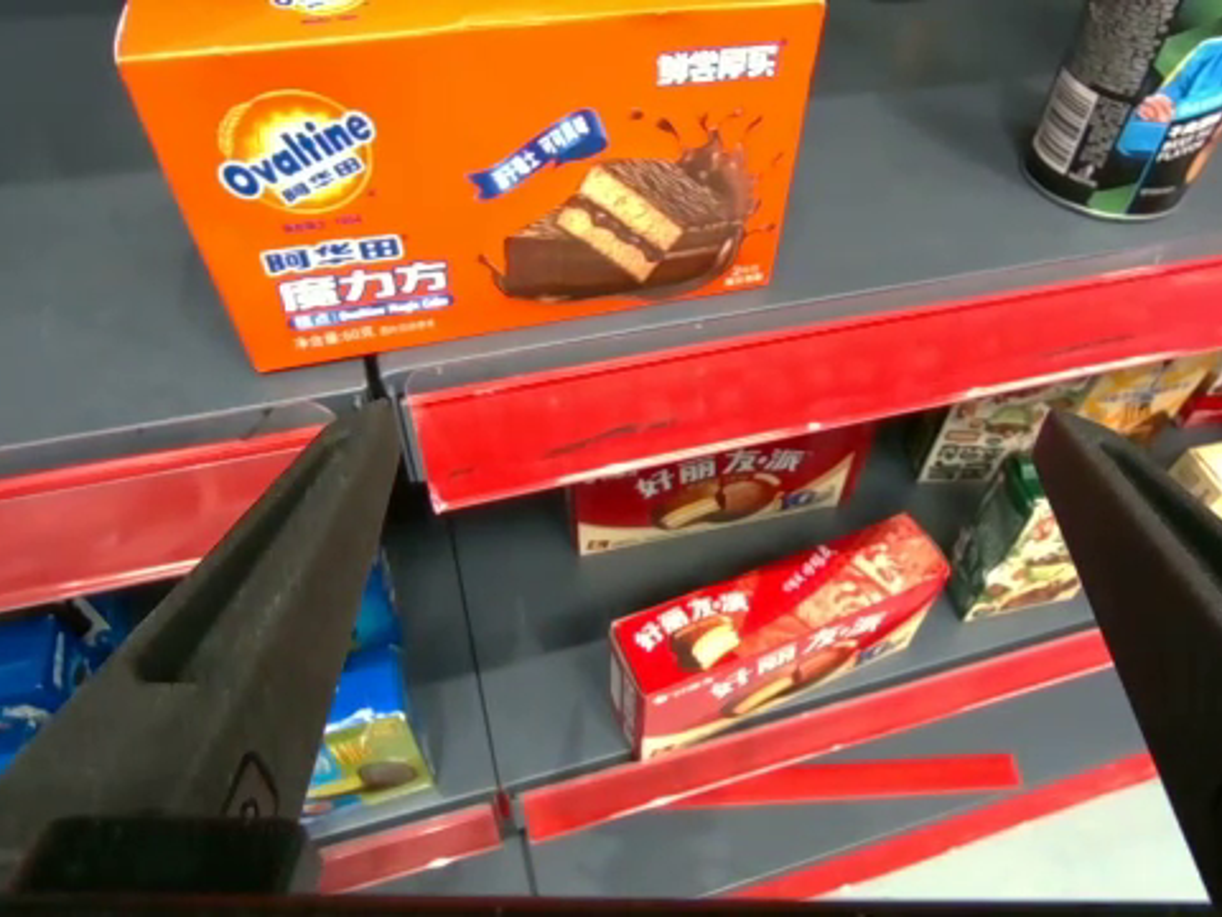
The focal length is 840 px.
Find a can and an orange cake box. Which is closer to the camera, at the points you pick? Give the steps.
Can: pixel (1167, 59), depth: about 29.7 cm
Orange cake box: pixel (467, 166), depth: about 23.8 cm
Depths: 23.8 < 29.7
Closer: orange cake box
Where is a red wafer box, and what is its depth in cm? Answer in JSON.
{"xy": [749, 640], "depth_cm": 56.1}
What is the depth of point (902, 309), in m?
0.313
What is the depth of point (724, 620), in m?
0.570
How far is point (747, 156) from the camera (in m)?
0.260
